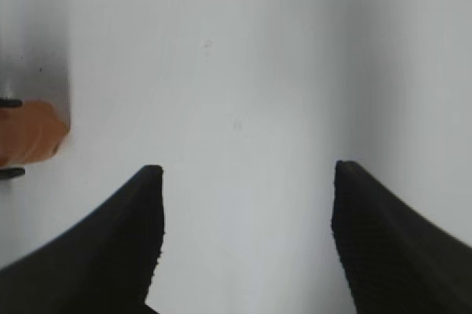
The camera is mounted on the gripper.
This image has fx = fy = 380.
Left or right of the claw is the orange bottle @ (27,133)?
left
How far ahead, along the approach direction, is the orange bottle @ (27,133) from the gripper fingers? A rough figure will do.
211 mm
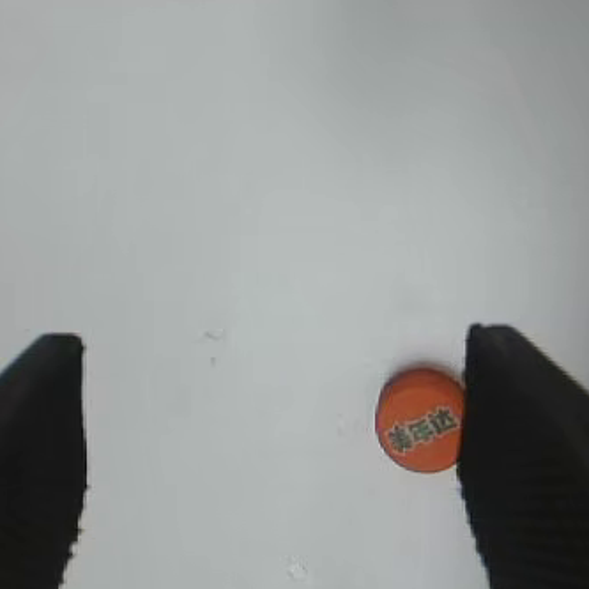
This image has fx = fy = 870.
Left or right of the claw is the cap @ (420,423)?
right
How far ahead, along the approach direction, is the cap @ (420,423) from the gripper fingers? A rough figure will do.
119 mm
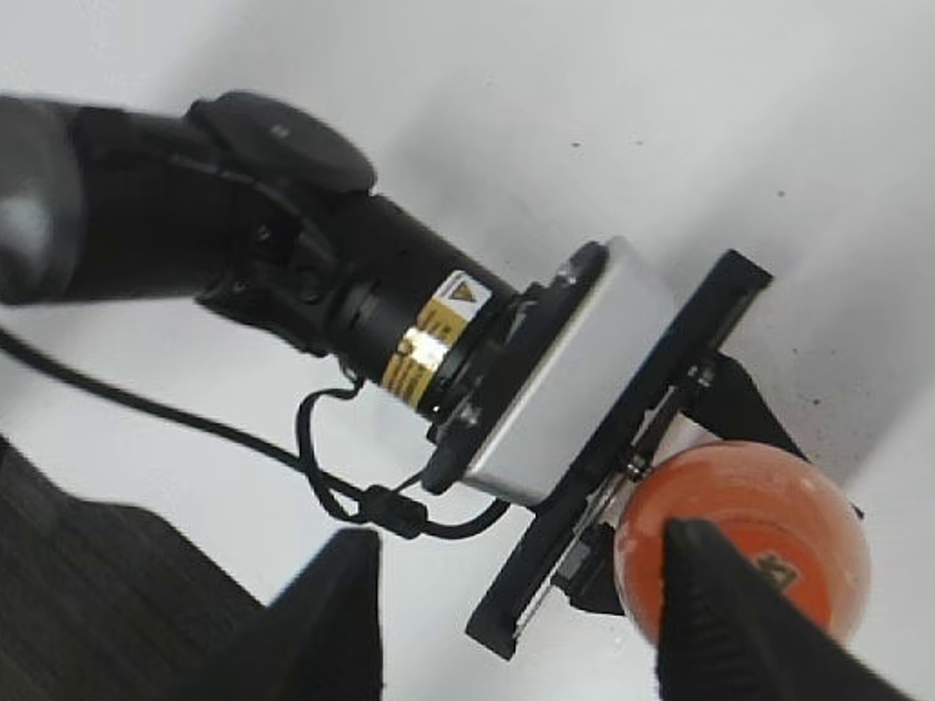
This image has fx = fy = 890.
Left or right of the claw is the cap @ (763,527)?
right
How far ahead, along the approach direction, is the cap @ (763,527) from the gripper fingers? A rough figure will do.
37 mm
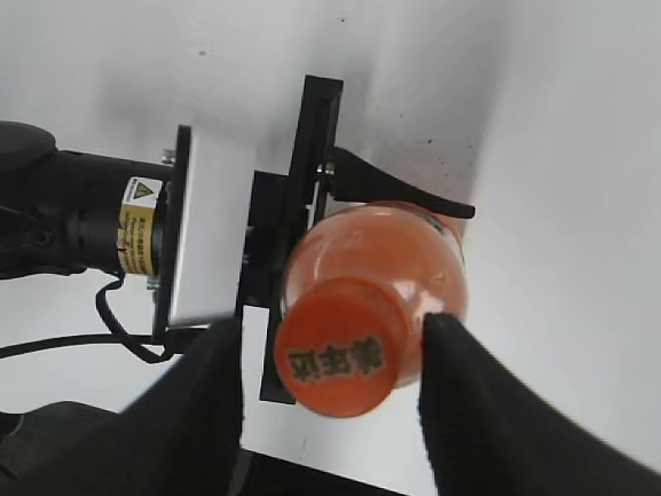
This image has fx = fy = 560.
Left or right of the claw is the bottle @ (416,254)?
right
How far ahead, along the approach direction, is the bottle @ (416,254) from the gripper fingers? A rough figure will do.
38 mm
